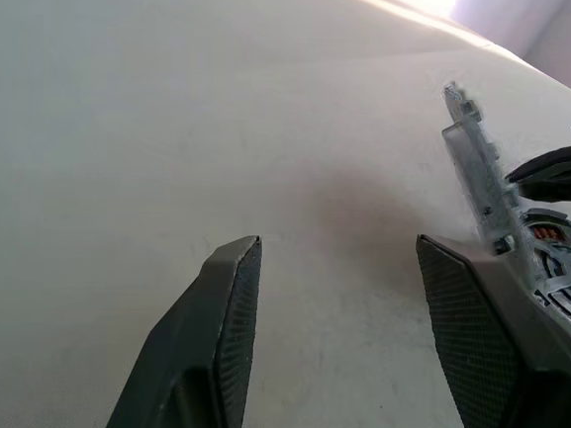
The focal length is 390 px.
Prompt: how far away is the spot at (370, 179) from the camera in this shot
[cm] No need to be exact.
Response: 25 centimeters

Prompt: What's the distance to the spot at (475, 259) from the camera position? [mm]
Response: 76 millimeters

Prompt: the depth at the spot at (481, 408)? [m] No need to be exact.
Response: 0.07 meters

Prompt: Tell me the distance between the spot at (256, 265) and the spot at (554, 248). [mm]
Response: 203 millimeters

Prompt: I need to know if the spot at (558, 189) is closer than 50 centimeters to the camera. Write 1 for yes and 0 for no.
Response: 1

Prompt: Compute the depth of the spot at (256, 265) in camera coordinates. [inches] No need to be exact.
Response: 4 inches

